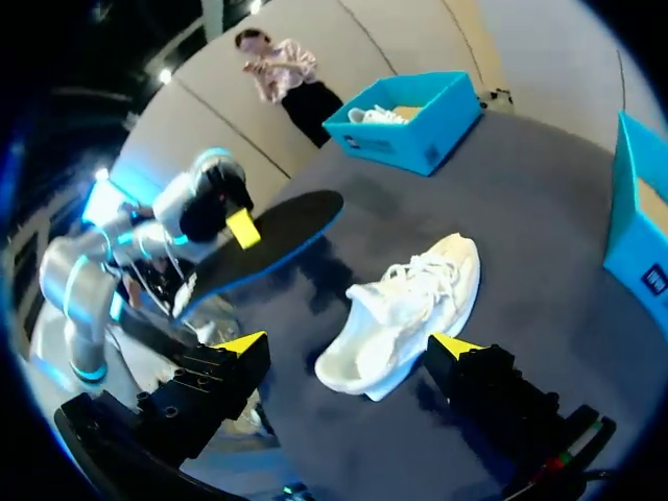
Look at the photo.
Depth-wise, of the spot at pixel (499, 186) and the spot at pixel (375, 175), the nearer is the spot at pixel (499, 186).
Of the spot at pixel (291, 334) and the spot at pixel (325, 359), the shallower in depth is the spot at pixel (325, 359).
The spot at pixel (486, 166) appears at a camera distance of 0.373 m.
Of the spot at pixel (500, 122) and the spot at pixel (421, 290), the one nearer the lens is the spot at pixel (421, 290).
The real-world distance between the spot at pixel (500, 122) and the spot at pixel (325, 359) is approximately 0.661 m.
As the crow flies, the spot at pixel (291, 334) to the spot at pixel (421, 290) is 0.327 m.
